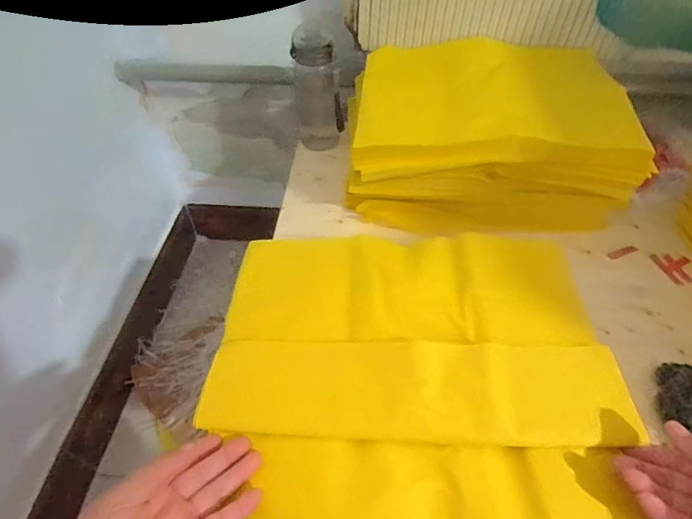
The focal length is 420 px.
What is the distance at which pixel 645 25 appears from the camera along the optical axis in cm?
65.2

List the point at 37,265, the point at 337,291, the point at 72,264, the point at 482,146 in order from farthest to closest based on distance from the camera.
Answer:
the point at 72,264 > the point at 37,265 > the point at 482,146 > the point at 337,291

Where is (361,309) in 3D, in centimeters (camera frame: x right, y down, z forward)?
(1.5, 4.9, 40.5)

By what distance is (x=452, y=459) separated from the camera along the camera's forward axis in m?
0.326

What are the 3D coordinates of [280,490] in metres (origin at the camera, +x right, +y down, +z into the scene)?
(-0.049, 0.172, 0.312)

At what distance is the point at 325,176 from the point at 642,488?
551 millimetres

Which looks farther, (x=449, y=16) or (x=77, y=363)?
(x=77, y=363)

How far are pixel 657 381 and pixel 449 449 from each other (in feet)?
0.870

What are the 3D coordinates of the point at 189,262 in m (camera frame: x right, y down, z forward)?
(-0.405, 0.009, 1.083)

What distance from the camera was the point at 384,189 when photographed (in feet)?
1.825

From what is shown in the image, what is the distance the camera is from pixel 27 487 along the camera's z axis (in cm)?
61.1

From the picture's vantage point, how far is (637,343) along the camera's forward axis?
1.547 feet

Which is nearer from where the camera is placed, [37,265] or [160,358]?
[37,265]

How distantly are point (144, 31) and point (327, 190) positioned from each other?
1.681 ft

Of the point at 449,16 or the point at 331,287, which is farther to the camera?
the point at 449,16

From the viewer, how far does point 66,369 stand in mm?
694

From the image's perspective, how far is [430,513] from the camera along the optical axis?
308mm

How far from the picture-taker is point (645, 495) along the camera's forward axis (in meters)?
0.286

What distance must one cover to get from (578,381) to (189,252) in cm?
97.5

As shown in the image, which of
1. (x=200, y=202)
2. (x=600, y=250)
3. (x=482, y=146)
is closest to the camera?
(x=482, y=146)

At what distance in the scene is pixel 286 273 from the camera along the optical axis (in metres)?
0.438

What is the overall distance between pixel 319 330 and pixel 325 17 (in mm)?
603

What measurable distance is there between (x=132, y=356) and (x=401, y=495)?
0.739m
